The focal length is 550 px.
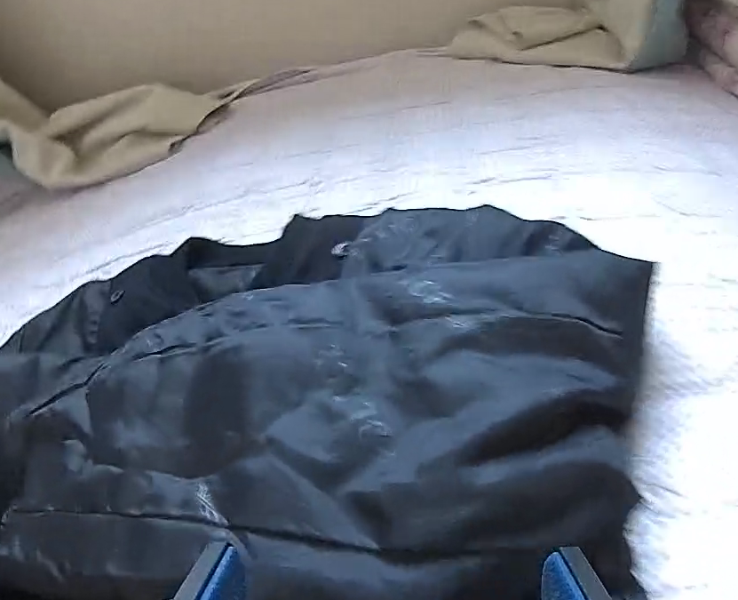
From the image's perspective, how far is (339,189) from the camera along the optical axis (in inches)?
20.00

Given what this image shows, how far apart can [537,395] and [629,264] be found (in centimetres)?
9.6

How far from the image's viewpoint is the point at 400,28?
0.819 metres

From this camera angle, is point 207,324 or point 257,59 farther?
point 257,59

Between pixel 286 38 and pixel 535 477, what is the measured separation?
0.853 metres

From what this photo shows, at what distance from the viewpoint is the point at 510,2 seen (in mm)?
771

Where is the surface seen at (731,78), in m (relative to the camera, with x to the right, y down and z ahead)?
(0.424, -0.295, 0.520)

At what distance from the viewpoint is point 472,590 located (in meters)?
0.163

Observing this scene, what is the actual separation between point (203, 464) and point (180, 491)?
0.054 ft

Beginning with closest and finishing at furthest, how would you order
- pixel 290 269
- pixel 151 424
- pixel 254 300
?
pixel 151 424 → pixel 254 300 → pixel 290 269

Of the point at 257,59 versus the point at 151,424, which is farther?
the point at 257,59

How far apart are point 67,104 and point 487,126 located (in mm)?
809

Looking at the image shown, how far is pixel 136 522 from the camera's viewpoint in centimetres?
21.8

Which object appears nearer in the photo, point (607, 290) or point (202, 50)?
point (607, 290)

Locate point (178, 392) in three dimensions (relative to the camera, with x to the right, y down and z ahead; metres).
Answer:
(-0.097, 0.044, 0.264)

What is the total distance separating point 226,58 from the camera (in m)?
0.860

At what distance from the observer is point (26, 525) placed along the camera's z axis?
0.235 meters

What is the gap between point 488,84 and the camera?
0.649m

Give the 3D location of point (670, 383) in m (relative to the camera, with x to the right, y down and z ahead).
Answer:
(0.156, 0.037, 0.250)

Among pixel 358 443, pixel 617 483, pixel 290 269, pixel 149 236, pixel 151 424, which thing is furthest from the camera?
pixel 149 236

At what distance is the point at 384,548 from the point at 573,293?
0.142 metres

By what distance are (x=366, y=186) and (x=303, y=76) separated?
0.459 metres

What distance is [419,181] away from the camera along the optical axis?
48.0 cm
